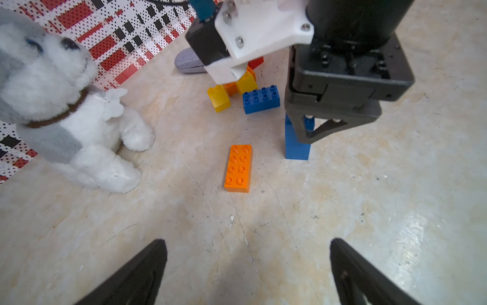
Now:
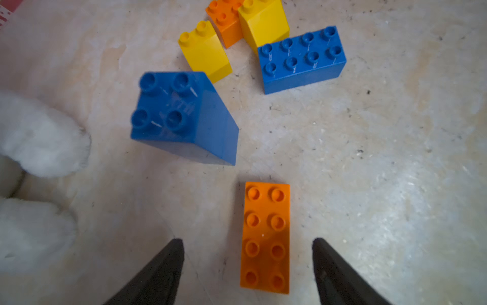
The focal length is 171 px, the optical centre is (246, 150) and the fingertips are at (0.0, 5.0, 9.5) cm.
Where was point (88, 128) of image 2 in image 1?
[155, 131]
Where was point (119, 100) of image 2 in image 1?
[172, 119]
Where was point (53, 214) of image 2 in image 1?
[133, 167]
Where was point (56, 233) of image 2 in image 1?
[134, 175]
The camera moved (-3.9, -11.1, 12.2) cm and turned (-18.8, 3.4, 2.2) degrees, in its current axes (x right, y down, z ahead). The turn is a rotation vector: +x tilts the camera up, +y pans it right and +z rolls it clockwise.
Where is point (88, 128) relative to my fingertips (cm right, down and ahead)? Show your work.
Match in image 1: (155, 131)
Lens distortion: small
With the camera's turn undone = (155, 131) rotated by (18.8, -3.4, -2.2) degrees = (130, 72)
Parallax in y = 72 - 128 = -56 px
Pixels from centre = 72 - 150 = -78 px
Depth = (focal length * move down - pixels from centre * move ahead) / parallax = (171 * (-11.1) - (-78) * 12.2) / (-56) = (-1898.1 - (-951.6)) / (-56) = -946.5 / (-56) = 16.9 cm
Right of the camera: about -15.6 cm
Down from the camera: about -2.0 cm
From the fingertips = (right, down, depth) - fingertips = (-15.6, -2.0, 16.9) - (0.0, 5.0, 9.5) = (-15.6, -7.0, 7.4) cm
Between the fingers? no
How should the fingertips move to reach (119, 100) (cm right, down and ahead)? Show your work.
Match in image 1: (172, 119)
Lens distortion: small
With the camera's turn undone = (172, 119) rotated by (18.8, -3.4, -2.2) degrees = (147, 57)
Parallax in y = 57 - 100 = -43 px
Pixels from centre = 57 - 150 = -93 px
Depth = (focal length * move down - pixels from centre * move ahead) / parallax = (171 * (-11.1) - (-93) * 12.2) / (-43) = (-1898.1 - (-1134.6)) / (-43) = -763.5 / (-43) = 17.8 cm
Right of the camera: about -13.2 cm
Down from the camera: about -4.9 cm
From the fingertips = (right, down, depth) - fingertips = (-13.2, -4.9, 17.8) - (0.0, 5.0, 9.5) = (-13.2, -9.9, 8.3) cm
Between the fingers? no
